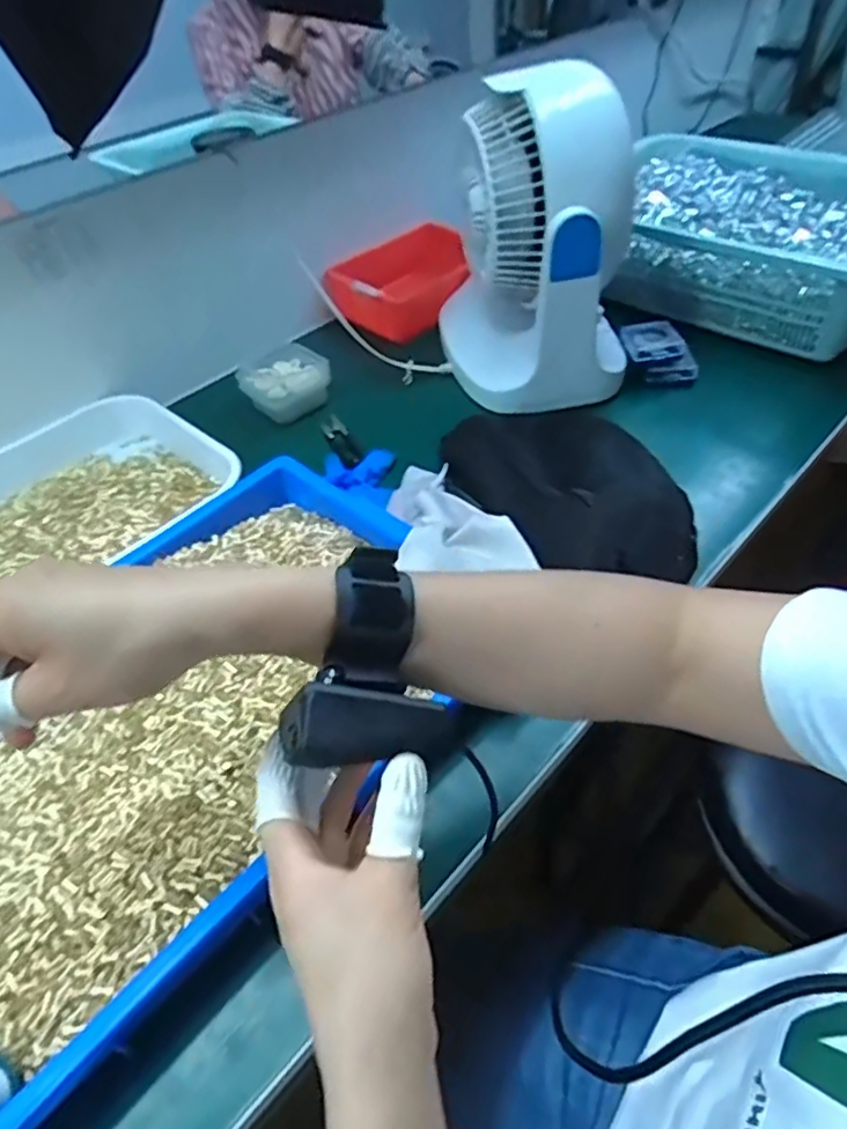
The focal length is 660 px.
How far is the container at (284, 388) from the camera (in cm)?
72.5
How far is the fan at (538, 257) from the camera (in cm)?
63.3
